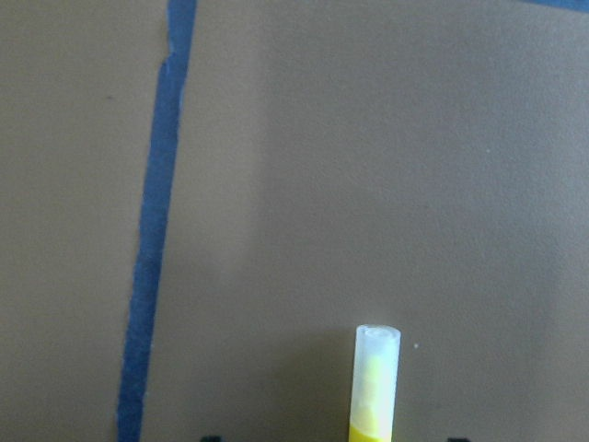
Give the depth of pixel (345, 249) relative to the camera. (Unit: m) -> 0.157 m
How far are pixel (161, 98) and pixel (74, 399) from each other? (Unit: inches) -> 4.6 in
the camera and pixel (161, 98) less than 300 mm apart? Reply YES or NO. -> YES
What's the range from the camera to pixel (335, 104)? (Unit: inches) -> 6.0 in
